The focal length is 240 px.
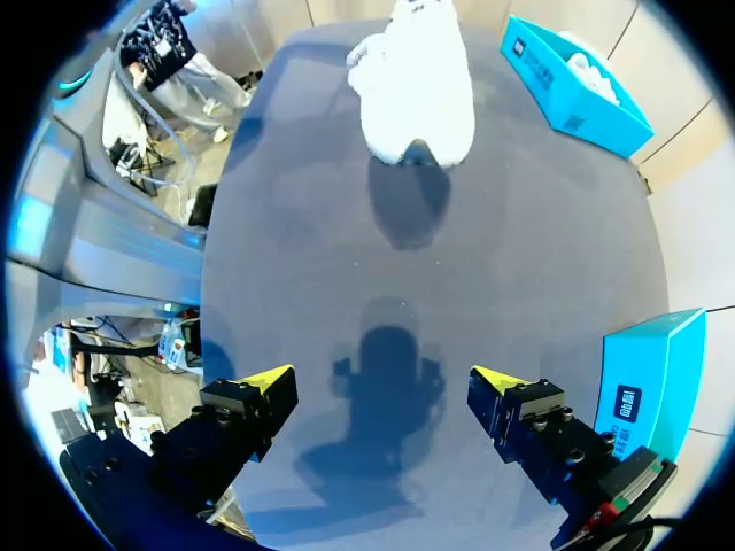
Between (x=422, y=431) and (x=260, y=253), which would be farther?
(x=260, y=253)

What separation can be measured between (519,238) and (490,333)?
0.455 ft

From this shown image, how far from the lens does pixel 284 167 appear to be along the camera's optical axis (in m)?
0.330

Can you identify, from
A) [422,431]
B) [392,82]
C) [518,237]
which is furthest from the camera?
[518,237]

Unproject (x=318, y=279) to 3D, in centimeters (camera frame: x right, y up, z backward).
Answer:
(-8.2, 0.4, -29.9)

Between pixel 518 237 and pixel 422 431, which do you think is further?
pixel 518 237

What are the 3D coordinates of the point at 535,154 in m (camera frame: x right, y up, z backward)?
(0.267, 0.224, -0.318)

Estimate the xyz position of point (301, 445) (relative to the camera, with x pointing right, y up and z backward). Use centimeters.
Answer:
(-11.3, -22.6, -26.5)

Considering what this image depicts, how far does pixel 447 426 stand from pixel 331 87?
611 millimetres

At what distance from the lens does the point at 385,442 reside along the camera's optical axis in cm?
26.3

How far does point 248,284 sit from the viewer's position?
0.302m

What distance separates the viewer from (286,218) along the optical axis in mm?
315

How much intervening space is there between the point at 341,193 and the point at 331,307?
0.156m

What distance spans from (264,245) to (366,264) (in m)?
0.151

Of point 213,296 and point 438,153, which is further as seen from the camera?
point 213,296

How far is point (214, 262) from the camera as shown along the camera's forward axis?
31.0 centimetres

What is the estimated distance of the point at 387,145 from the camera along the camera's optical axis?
0.475 ft

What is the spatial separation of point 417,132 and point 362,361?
24.7 cm

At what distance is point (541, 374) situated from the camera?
0.266 metres

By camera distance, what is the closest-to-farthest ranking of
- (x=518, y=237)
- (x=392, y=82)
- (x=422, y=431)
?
1. (x=392, y=82)
2. (x=422, y=431)
3. (x=518, y=237)

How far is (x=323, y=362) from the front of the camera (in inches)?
11.13

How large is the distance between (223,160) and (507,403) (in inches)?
73.38

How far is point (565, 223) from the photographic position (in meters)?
0.296
